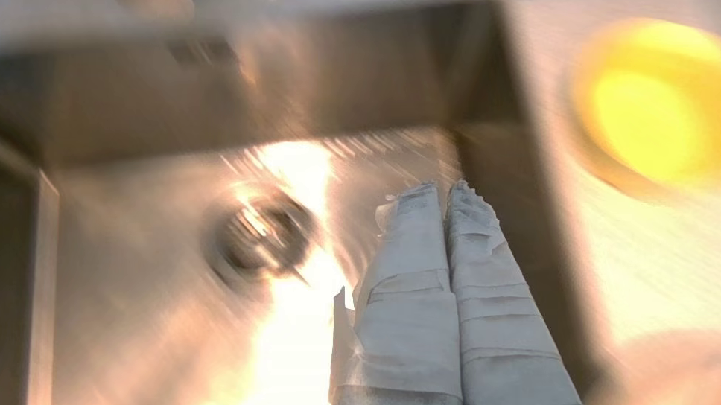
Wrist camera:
Depth reading at the surface at 306,171 (inches)? A rough figure will do. Just the number.
24
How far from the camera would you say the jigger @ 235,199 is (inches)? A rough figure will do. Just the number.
not in this picture
Estimate the distance from the camera to the surface at 23,189. (Unit: inches) A rough figure will do. Just the number.
23
I want to know how far the sink @ 138,316 is from the camera. (Unit: inches) A rough figure will do. Just the number.
22
